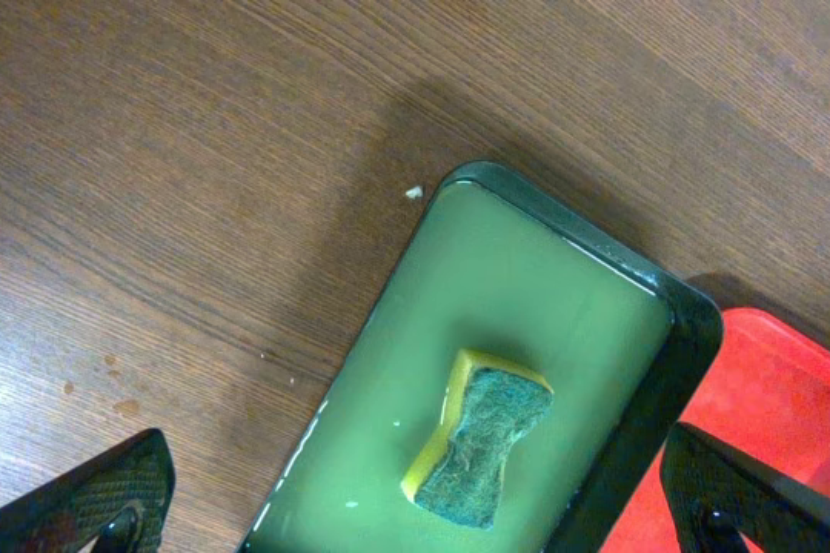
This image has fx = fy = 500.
What forward advance puts the fingertips level with the red tray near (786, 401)?
200 mm
right shift needed to reach the red tray?
yes
